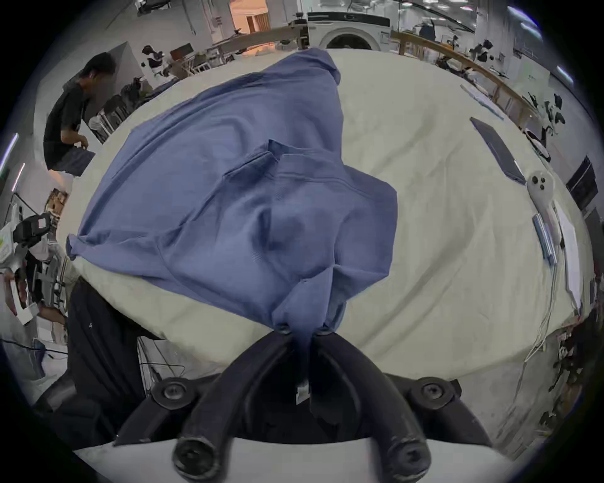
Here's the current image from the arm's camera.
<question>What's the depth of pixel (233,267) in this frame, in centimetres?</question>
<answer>12.2 cm</answer>
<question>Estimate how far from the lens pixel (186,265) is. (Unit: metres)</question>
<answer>0.129 m</answer>
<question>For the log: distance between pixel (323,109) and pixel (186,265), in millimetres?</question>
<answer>230 mm</answer>
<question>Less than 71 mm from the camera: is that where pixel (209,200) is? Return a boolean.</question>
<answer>false</answer>
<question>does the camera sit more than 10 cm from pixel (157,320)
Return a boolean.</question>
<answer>true</answer>
